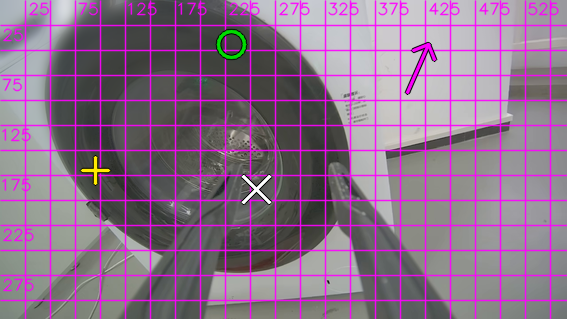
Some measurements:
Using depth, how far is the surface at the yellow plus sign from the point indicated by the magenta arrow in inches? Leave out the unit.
37.8

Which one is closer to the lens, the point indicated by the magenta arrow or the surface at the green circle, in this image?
surface at the green circle

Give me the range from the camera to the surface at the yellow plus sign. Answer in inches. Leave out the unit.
15.2

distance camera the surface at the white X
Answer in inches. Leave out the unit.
17.4

